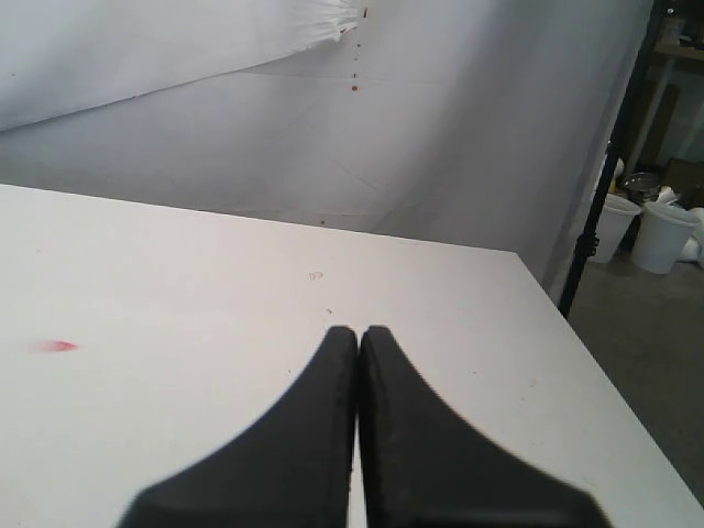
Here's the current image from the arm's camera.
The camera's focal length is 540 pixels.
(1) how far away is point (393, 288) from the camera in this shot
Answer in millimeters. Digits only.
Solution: 596
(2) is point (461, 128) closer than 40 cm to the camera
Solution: Nope
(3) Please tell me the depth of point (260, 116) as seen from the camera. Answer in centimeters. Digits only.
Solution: 91.8
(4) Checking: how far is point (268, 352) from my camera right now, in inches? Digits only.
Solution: 18.0
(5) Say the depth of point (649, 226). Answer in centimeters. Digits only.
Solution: 243.7
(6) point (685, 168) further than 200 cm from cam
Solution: Yep
